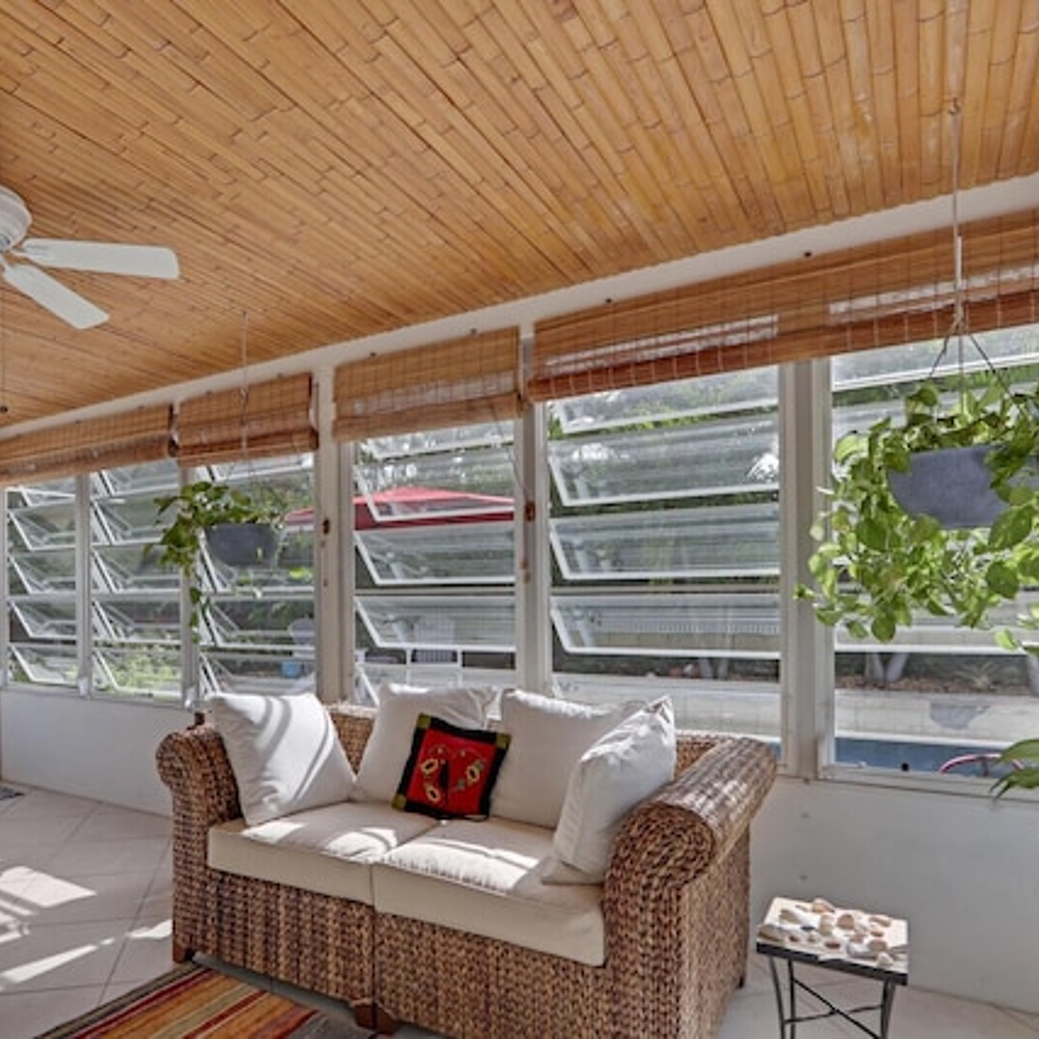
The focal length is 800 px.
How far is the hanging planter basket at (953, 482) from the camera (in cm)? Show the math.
Endpoints: (889, 487), (993, 487)
Actual span: about 24.1 cm
Apparent span = 993 - 889 = 104 px
Distance from the camera = focal length * actual span / apparent span = 800 * 24.1 / 104 = 185.4 cm
